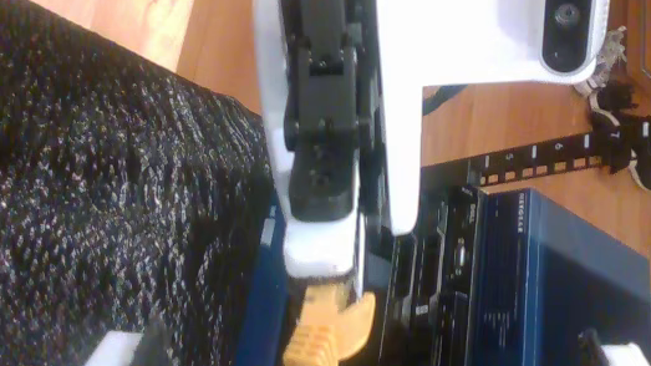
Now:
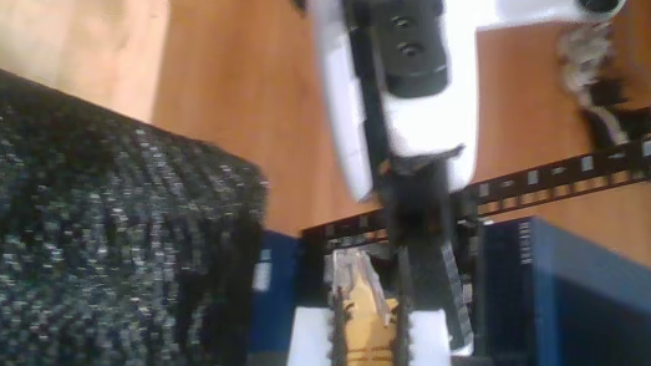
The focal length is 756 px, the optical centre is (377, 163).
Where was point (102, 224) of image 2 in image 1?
[127, 162]
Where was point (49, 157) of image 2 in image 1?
[83, 94]
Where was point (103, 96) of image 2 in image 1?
[134, 46]
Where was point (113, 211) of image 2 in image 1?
[138, 150]
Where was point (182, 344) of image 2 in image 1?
[190, 282]
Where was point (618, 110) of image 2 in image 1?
[626, 114]
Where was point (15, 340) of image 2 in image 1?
[37, 260]
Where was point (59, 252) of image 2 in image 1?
[83, 182]
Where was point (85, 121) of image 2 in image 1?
[117, 64]
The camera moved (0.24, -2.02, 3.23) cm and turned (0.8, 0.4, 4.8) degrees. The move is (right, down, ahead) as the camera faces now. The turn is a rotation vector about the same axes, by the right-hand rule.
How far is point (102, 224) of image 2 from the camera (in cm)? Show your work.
Same point in image 1: (127, 162)
Lens distortion: small
With the camera's turn undone = (127, 162) rotated by (-0.8, -0.4, -4.8) degrees = (122, 194)
Parallax in y = 194 − 224 = -30 px
Pixels from centre = 194 − 163 = 31 px
Depth = (focal length × move down − pixels from centre × move ahead) / parallax = (756 × (-2.02) − 31 × 3.23) / (-30) = (-1527.12 − 100.13) / (-30) = -1627.25 / (-30) = 54.2 cm
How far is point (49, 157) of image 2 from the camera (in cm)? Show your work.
Same point in image 1: (83, 94)
Lens distortion: small
With the camera's turn undone = (83, 94) rotated by (-0.8, -0.4, -4.8) degrees = (73, 130)
Parallax in y = 130 − 157 = -27 px
Pixels from centre = 130 − 163 = -33 px
Depth = (focal length × move down − pixels from centre × move ahead) / parallax = (756 × (-2.02) − (-33) × 3.23) / (-27) = (-1527.12 − (-106.59)) / (-27) = -1420.53 / (-27) = 52.6 cm
